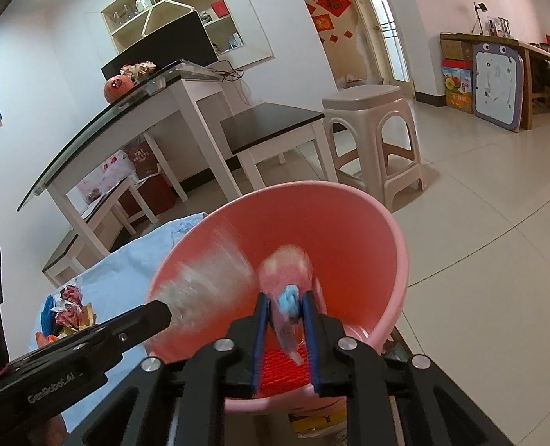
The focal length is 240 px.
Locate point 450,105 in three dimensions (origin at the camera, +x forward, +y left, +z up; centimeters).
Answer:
(162.7, -162.8, 115.5)

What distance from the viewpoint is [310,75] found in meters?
1.54

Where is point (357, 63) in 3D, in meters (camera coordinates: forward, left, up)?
(2.465, -1.023, 2.083)

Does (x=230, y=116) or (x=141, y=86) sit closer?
(x=141, y=86)

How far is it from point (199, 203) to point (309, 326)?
167.6cm

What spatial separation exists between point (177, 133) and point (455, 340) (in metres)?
2.02

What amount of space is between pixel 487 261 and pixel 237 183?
1.52 m

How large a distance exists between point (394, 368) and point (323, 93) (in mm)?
1910

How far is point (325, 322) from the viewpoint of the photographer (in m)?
0.09

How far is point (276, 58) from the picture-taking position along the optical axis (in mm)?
1453

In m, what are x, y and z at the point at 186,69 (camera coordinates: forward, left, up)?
(0.504, 0.233, 0.402)

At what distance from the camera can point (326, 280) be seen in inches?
11.13

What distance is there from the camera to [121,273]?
0.32 metres

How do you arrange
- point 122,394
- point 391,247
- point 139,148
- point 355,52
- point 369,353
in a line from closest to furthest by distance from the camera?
point 122,394, point 369,353, point 391,247, point 139,148, point 355,52

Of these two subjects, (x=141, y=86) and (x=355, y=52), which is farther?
(x=355, y=52)

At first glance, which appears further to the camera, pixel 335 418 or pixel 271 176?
pixel 271 176

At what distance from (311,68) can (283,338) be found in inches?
73.74

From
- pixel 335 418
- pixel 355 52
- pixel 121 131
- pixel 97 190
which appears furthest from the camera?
pixel 355 52

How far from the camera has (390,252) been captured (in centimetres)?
15.4

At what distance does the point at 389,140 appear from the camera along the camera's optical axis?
1.30 m

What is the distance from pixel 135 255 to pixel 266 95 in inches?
63.85

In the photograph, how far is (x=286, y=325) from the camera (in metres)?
0.10

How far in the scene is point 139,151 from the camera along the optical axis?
1.55 metres
